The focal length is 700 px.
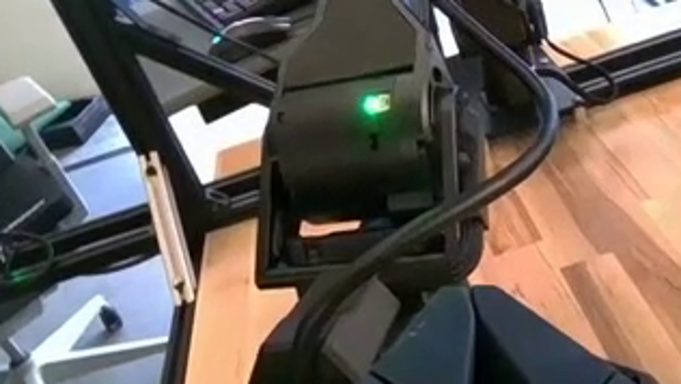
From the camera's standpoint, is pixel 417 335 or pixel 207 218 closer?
pixel 417 335

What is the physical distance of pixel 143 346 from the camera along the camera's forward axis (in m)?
1.921

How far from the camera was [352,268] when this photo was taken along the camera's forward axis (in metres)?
0.224

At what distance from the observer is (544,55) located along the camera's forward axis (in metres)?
0.768

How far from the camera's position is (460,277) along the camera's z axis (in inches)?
9.21

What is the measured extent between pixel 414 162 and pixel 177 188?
20.87 inches

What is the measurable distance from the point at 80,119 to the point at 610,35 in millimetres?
3052

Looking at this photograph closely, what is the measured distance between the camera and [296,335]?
196 mm

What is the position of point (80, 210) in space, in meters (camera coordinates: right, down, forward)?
(-0.637, 0.045, 1.800)

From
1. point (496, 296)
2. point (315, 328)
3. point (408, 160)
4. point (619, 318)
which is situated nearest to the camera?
point (496, 296)

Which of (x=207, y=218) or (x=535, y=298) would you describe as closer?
(x=535, y=298)

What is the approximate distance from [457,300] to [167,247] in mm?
627

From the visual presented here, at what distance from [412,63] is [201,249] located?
1.747ft

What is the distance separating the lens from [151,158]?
28.14 inches

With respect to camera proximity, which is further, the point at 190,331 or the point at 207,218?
the point at 207,218

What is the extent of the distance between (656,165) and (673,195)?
4.9 centimetres

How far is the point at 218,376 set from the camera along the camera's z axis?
57.9 centimetres

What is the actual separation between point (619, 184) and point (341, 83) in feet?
1.396

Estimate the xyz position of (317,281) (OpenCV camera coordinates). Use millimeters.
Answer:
(-6, 28, 224)

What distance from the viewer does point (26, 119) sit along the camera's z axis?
5.262 feet

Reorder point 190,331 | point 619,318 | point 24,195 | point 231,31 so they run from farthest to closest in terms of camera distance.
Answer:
point 24,195 → point 231,31 → point 190,331 → point 619,318

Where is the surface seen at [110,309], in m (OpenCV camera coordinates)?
(-0.694, 0.360, 2.215)

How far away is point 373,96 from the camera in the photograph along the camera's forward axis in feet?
0.827
